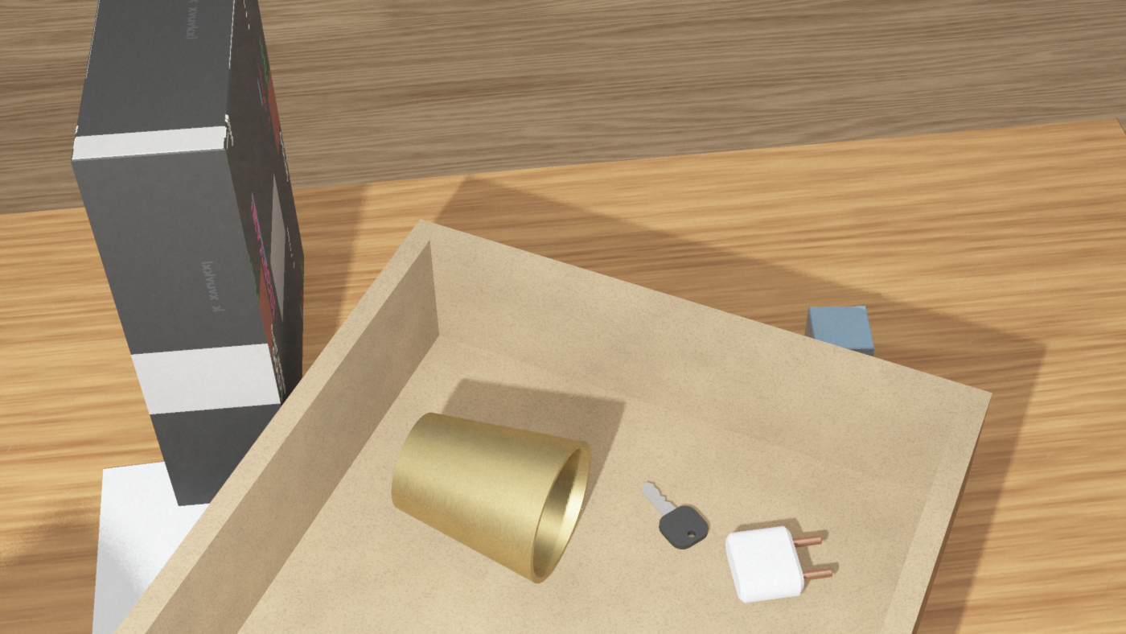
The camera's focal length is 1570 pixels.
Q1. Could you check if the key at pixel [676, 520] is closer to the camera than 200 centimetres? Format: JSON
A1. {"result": true}

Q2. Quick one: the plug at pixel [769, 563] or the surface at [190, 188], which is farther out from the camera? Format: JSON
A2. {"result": "plug at pixel [769, 563]"}

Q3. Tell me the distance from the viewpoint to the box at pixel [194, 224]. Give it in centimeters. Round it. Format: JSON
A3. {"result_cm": 65}

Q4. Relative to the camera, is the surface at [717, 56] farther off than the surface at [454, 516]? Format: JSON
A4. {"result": true}

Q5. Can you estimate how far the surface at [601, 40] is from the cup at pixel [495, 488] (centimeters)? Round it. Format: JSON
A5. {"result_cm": 182}

